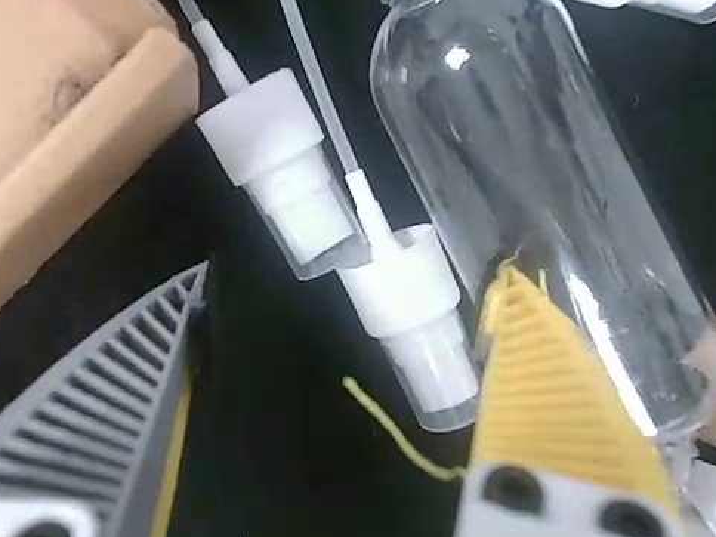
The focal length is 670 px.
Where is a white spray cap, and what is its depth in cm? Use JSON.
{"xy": [403, 289], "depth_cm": 15.5}
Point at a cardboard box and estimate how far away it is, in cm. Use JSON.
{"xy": [15, 74], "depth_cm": 16.3}
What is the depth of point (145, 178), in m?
0.166
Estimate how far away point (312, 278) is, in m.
0.167
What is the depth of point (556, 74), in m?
0.146
